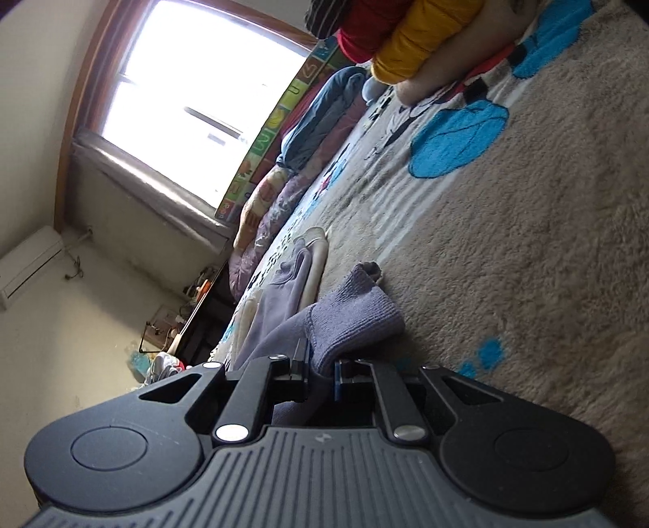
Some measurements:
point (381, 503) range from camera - 0.04 m
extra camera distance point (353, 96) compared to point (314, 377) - 0.96 m
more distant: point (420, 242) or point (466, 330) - point (420, 242)
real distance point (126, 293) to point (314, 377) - 2.61 m
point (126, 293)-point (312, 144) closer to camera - point (312, 144)
